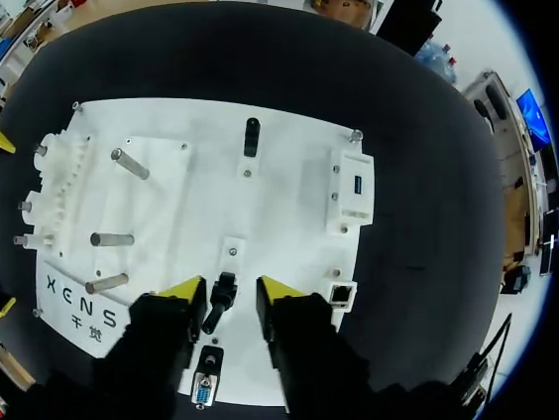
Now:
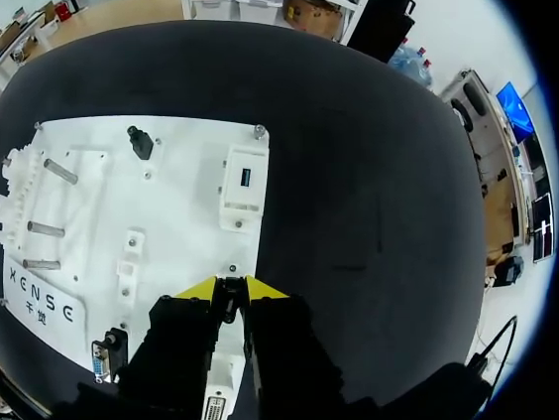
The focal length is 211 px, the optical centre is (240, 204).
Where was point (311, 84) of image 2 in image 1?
[383, 89]
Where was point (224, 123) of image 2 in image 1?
[320, 123]
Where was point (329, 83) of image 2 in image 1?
[396, 90]
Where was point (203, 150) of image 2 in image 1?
[304, 150]
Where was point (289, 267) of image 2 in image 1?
[375, 268]
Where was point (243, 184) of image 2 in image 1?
[356, 191]
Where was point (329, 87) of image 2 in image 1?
[397, 94]
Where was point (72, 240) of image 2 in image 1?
[146, 249]
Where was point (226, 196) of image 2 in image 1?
[342, 203]
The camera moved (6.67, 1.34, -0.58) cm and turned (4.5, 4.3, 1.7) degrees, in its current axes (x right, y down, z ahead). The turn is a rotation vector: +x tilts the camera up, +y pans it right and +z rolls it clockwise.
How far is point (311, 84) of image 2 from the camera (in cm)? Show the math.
In image 1: (383, 89)
Lens distortion: too large to triangulate
Depth ≈ 20.3 cm
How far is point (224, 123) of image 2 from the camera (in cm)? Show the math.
In image 1: (320, 123)
Lens distortion: too large to triangulate
Depth ≈ 17.4 cm
